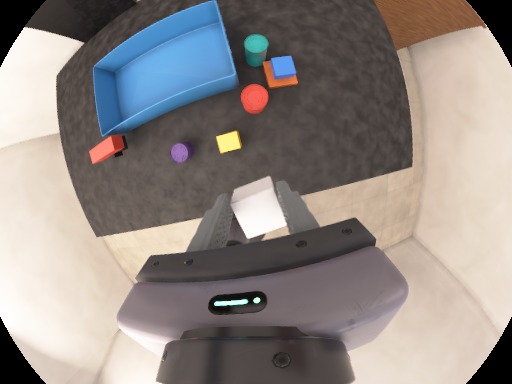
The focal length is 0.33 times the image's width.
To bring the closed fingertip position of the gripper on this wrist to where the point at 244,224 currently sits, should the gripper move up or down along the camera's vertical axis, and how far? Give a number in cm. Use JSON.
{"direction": "down", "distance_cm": 3.1}

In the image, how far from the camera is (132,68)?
399mm

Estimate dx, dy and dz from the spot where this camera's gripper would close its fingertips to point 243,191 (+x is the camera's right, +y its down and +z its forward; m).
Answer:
(-0.012, -0.007, 0.013)

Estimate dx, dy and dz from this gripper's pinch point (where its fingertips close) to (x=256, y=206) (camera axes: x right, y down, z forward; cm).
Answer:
(0.3, 0.9, -0.4)

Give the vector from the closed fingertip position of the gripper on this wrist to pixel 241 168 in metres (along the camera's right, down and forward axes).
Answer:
(-0.045, -0.083, 0.369)

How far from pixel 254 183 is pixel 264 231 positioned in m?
0.059

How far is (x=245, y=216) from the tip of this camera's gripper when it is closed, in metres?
0.023

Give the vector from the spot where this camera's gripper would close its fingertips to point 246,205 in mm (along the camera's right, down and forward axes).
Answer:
(-8, 8, -4)

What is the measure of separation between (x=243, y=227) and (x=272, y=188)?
0.056 meters

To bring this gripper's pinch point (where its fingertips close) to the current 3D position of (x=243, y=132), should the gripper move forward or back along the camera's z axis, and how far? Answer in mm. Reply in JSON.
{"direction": "forward", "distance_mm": 328}

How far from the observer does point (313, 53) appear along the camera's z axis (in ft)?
1.364

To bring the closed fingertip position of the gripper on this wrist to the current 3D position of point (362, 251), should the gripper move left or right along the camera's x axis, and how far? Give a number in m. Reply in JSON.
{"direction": "right", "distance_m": 0.041}

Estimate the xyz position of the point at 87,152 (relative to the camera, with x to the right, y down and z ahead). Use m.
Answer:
(-0.776, -0.182, 0.502)

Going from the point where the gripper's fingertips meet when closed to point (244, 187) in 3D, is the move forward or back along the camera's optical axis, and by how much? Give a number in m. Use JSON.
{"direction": "forward", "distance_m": 0.026}

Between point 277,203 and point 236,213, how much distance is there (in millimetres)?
46

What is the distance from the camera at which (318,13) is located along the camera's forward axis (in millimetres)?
346

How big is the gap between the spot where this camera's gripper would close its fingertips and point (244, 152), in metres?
0.376

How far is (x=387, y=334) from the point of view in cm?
76.0

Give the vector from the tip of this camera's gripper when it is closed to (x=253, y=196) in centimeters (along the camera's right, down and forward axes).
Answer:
(0.0, -0.1, -0.8)

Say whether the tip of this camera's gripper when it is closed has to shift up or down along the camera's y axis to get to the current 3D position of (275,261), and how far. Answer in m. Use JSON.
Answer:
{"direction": "down", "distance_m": 0.020}
